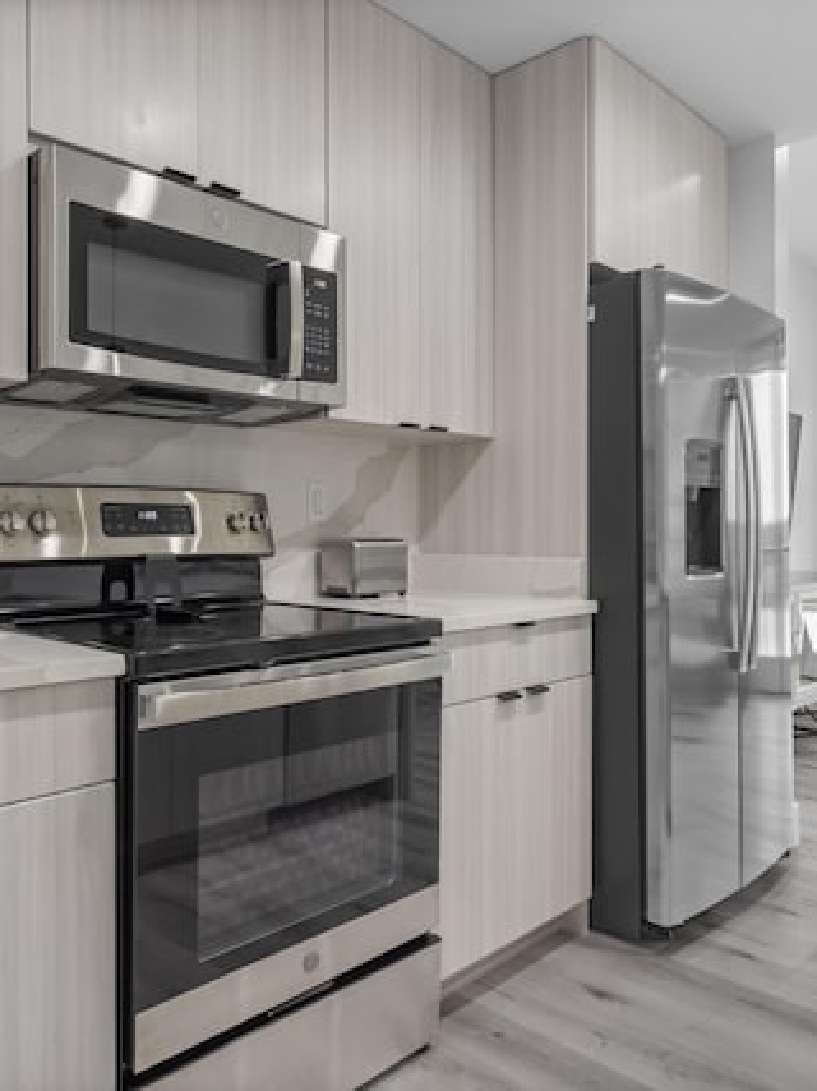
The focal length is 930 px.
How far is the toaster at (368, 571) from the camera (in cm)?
262.3
